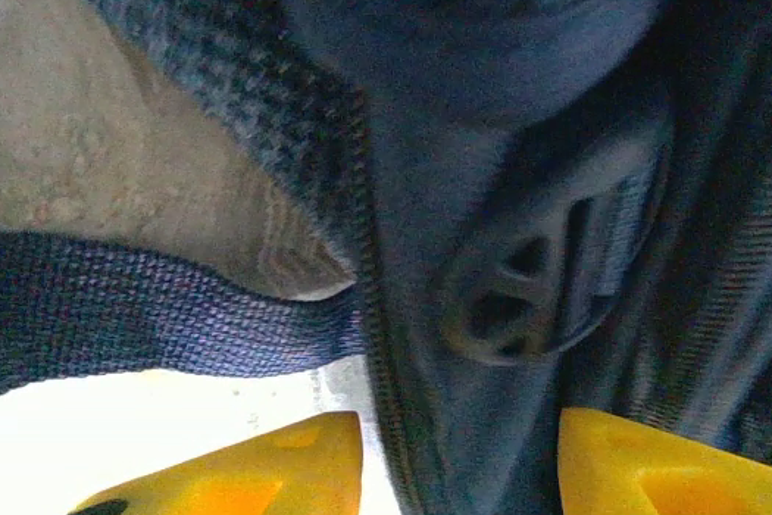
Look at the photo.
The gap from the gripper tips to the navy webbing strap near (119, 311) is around 0.06 m.
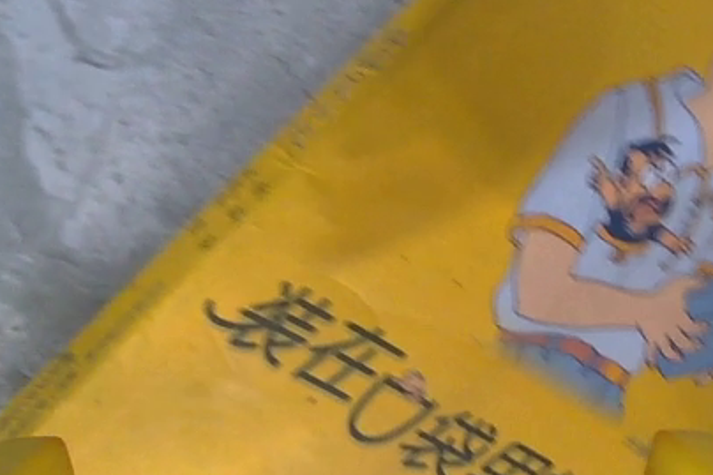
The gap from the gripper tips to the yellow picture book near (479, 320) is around 0.04 m.
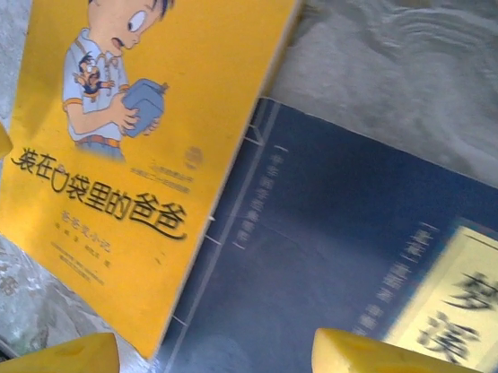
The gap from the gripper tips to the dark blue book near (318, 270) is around 0.07 m.
